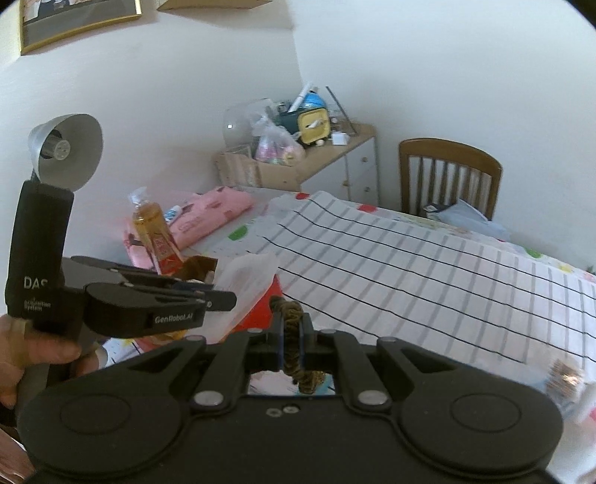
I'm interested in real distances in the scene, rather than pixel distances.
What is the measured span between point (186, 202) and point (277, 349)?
871mm

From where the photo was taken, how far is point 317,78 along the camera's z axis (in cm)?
115.2

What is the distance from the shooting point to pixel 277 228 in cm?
59.0

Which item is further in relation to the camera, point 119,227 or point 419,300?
point 119,227

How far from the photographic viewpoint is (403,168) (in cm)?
110.7

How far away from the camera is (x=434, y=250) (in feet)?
1.522

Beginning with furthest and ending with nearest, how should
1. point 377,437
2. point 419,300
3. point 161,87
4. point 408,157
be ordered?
point 408,157 > point 161,87 > point 419,300 > point 377,437

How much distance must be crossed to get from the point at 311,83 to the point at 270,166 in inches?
23.18

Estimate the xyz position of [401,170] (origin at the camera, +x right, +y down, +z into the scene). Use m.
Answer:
(0.445, -0.311, 1.116)

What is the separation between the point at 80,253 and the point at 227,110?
644mm

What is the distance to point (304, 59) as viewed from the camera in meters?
1.122

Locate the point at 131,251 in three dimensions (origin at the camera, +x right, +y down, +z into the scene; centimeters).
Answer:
(-41.0, 2.0, 59.7)

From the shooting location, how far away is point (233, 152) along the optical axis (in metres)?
0.833

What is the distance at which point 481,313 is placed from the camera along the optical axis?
13.09 inches

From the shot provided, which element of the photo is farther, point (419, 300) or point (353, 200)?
point (353, 200)

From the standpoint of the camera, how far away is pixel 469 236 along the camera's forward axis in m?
0.477

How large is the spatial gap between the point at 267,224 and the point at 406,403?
598 millimetres

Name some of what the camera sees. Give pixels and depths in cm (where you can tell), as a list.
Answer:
- mesh (249, 283)
- lamp (67, 149): 33.3 cm
- red box (261, 313)
- scrunchie (292, 316): 12.0 cm
